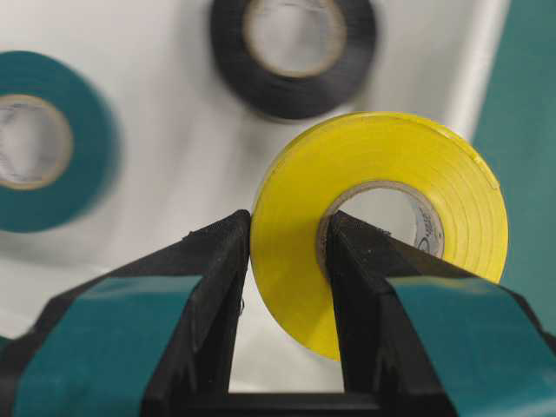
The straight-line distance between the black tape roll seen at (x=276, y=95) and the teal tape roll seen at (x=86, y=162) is 80mm.
